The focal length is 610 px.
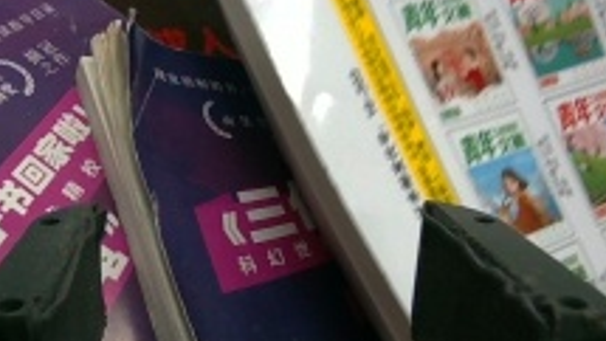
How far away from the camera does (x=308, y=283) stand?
0.522ft

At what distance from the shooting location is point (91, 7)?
20.1 centimetres

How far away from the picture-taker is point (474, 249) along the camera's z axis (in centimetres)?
8.9

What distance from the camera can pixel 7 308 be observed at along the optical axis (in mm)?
65

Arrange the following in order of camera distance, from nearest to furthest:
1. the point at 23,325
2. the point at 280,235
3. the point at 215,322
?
the point at 23,325, the point at 215,322, the point at 280,235

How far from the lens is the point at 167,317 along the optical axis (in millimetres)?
135

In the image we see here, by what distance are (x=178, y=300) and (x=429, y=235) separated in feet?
0.201

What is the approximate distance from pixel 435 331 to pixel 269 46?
9.5 centimetres

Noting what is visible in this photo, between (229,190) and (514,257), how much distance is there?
3.58 inches

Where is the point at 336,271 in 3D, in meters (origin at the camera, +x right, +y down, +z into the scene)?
(0.009, 0.027, 0.166)

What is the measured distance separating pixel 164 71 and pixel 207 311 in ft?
0.246

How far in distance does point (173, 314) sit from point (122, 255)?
2.5 cm

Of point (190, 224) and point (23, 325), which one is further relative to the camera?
point (190, 224)

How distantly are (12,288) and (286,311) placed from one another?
0.089m

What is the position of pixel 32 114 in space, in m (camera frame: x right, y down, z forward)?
(-0.074, -0.016, 0.160)

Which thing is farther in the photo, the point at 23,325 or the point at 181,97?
the point at 181,97

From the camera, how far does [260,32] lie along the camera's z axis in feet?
0.543

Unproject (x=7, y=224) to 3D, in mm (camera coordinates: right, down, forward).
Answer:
(-70, 13, 137)

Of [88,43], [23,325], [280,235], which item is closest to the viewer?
[23,325]

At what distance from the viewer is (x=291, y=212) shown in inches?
6.73

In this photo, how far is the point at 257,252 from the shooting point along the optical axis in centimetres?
15.6

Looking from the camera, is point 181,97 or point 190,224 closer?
point 190,224

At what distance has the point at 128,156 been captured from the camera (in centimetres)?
14.7
